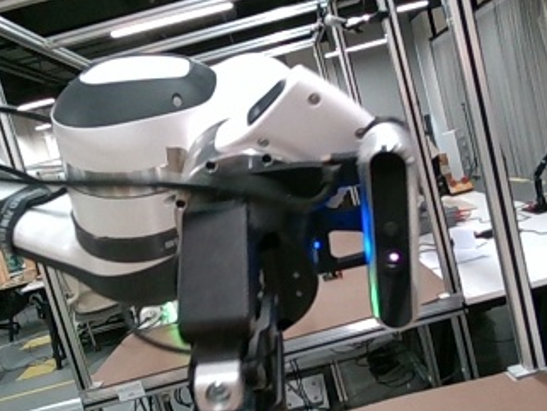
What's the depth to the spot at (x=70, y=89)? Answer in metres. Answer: 0.388 metres
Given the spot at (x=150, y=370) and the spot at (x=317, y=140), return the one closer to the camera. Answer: the spot at (x=317, y=140)
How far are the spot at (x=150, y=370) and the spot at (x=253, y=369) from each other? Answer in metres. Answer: 1.801 metres
